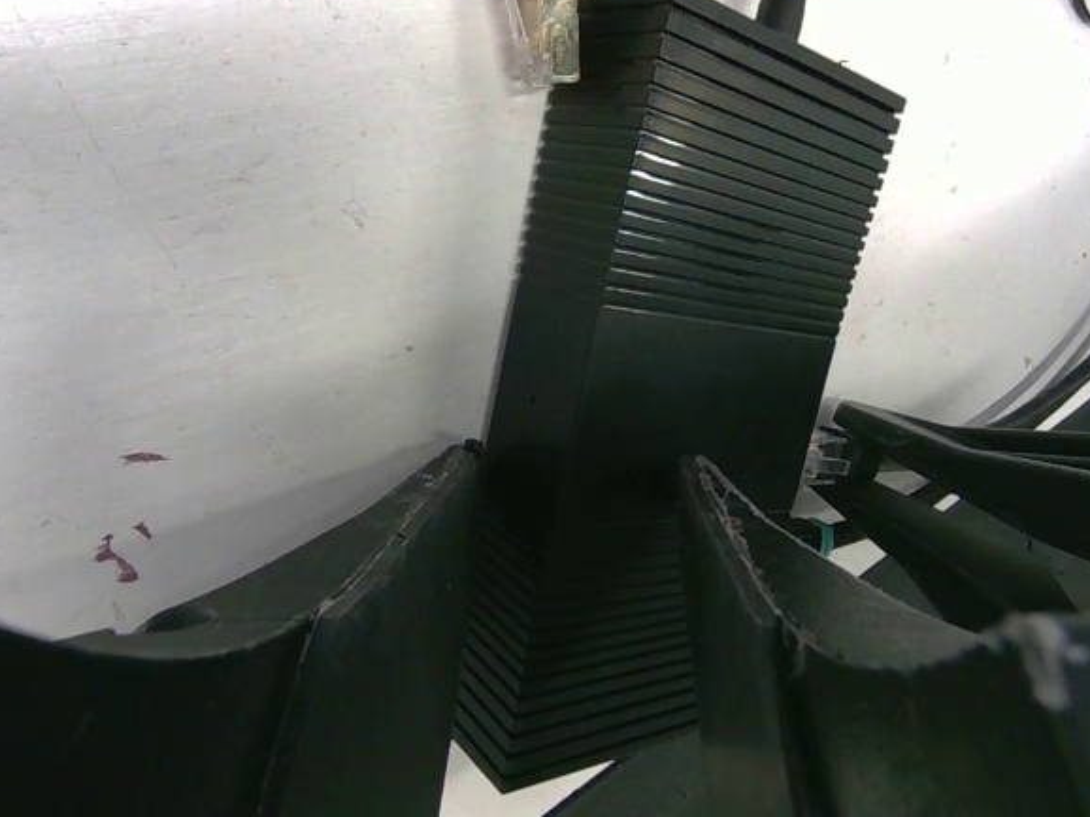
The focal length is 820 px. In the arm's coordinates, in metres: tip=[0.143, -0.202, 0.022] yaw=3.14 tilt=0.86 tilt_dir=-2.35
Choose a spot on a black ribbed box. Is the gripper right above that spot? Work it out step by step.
Black ribbed box: at (719, 136)
Where the gripper would land: (578, 467)
Error right in the image: about 0.025 m
Error up in the image: about 0.058 m
Image right, in the arm's axes = (cos(yaw), sin(yaw)) = (cos(3.14), sin(3.14)) = (-1.000, 0.002)
Image up, in the arm's axes = (-sin(yaw), cos(yaw)) = (-0.002, -1.000)
Move = error right * image right + error up * image up = 0.025 * (-1.000, 0.002) + 0.058 * (-0.002, -1.000) = (-0.025, -0.058) m
New position = tip + move = (0.143, -0.202) + (-0.025, -0.058) = (0.118, -0.260) m
Length of the move = sqrt((-0.025)^2 + (-0.058)^2) = 0.063 m
Lined up (within 0.02 m)? 0.063 >= 0.02, so no
